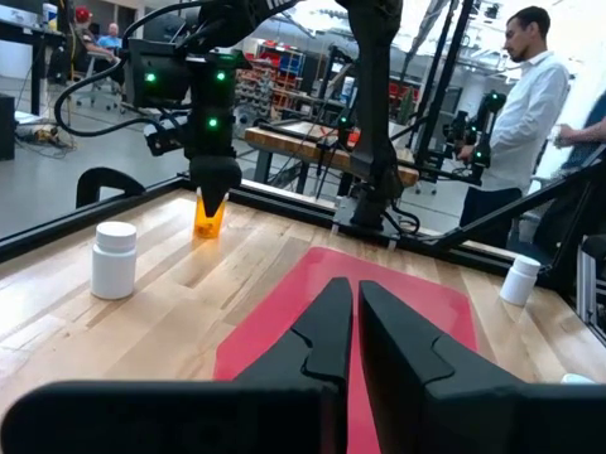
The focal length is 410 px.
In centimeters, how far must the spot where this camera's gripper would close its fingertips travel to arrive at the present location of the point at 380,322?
2.9

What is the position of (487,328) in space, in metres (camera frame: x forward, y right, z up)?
(0.521, 0.242, -0.133)

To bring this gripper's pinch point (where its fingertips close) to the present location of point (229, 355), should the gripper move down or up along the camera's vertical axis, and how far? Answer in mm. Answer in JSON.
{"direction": "down", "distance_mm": 68}

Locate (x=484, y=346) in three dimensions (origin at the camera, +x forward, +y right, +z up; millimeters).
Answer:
(478, 218, -143)

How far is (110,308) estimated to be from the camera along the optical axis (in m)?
0.405

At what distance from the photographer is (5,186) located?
2679 mm

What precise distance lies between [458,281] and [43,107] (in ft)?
14.622

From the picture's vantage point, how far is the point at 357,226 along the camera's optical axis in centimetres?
73.5

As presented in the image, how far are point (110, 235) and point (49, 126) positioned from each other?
3.959m

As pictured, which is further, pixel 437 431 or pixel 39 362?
pixel 39 362

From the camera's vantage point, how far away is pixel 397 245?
2.429ft

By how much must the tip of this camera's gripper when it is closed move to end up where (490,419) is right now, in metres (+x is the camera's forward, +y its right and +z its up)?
(-0.068, 0.004, 0.000)

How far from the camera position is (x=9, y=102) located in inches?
118.22

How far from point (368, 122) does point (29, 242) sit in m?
0.509

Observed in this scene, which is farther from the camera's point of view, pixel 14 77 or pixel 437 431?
pixel 14 77

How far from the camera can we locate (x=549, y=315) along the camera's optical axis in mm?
594

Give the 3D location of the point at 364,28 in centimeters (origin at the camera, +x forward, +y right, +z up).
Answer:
(61.0, 9.2, 29.8)

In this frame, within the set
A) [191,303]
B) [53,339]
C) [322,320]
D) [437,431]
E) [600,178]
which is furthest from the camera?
[600,178]

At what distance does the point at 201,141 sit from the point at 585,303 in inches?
24.64

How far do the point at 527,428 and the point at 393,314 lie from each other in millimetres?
48

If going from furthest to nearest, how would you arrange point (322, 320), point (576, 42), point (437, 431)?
point (576, 42), point (322, 320), point (437, 431)

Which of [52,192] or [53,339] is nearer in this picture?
[53,339]

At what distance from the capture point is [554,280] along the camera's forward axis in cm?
69.6

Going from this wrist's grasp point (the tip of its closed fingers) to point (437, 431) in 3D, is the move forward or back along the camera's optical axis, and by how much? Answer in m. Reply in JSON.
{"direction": "back", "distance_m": 0.054}

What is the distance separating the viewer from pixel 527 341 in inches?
20.07

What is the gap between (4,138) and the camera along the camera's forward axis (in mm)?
3038

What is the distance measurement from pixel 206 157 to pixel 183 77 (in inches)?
3.81
